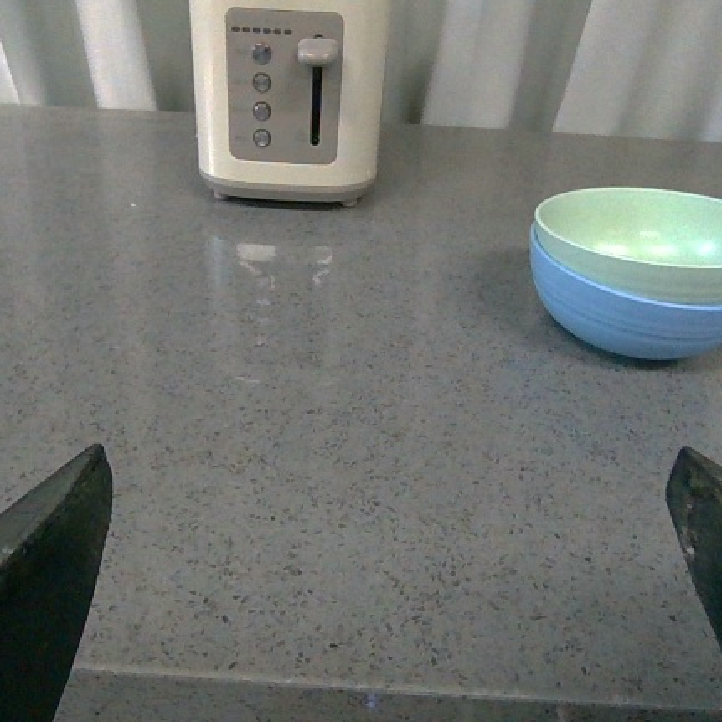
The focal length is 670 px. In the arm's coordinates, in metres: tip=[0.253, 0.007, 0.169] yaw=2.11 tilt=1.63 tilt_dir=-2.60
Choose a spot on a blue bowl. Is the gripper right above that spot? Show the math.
Blue bowl: pixel (625, 324)
Spot straight below the gripper: below the image
Gap right in the image: about 0.154 m
Gap up in the image: about 0.231 m
Image right, in the arm's axes = (cos(yaw), sin(yaw)) = (cos(2.11), sin(2.11)) = (-0.513, 0.858)
Image up, in the arm's axes = (-sin(yaw), cos(yaw)) = (-0.858, -0.513)
Move = gap right * image right + gap up * image up = 0.154 * (-0.513, 0.858) + 0.231 * (-0.858, -0.513) = (-0.277, 0.014) m
Goal = tip + move = (0.253, 0.007) + (-0.277, 0.014) = (-0.024, 0.021) m
Length of the move = sqrt((-0.277)^2 + 0.014^2) = 0.277 m
Lined up (within 0.02 m)? 0.277 >= 0.02, so no
